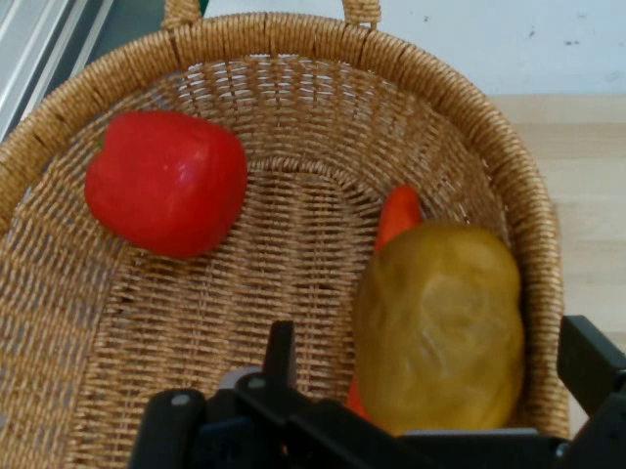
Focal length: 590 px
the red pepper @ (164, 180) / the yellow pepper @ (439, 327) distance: 14 centimeters
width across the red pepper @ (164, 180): 7 centimeters
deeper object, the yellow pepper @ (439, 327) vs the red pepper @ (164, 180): The red pepper
